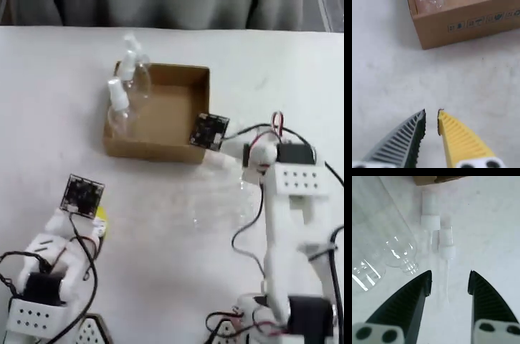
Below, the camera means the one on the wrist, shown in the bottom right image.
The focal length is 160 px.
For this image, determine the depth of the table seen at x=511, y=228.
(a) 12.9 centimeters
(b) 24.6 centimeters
b
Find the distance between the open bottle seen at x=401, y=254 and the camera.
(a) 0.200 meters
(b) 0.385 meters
a
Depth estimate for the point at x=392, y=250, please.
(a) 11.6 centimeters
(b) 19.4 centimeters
b
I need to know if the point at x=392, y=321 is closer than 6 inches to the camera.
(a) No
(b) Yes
b
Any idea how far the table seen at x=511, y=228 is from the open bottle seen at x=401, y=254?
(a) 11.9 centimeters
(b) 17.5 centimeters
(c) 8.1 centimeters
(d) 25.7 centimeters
b
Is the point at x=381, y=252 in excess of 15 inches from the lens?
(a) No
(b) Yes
a
